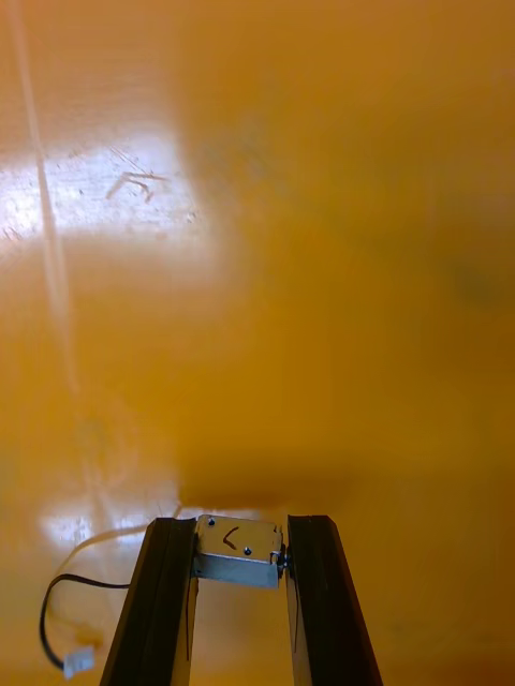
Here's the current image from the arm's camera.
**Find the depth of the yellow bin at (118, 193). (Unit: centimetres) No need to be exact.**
9

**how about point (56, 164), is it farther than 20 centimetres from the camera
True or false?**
False.

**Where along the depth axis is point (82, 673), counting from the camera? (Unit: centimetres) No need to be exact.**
13

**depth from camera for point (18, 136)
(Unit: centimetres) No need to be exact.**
9

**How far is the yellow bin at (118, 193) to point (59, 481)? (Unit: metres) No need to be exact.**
0.08

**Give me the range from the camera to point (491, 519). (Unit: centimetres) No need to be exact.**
11

